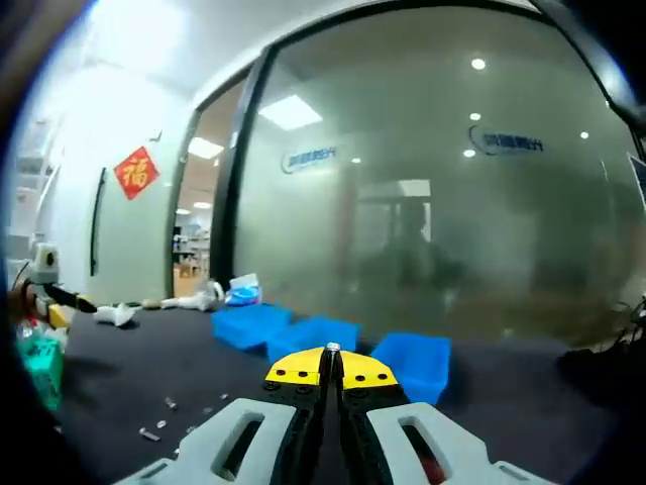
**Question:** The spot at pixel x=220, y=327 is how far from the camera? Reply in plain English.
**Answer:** The spot at pixel x=220, y=327 is at a depth of 15.7 inches.

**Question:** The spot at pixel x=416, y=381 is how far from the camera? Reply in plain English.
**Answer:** The spot at pixel x=416, y=381 is at a depth of 8.5 inches.

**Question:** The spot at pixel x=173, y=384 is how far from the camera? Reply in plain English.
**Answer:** The spot at pixel x=173, y=384 is at a depth of 7.8 inches.

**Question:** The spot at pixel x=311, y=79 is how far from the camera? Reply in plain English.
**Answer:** The spot at pixel x=311, y=79 is at a depth of 28.5 inches.

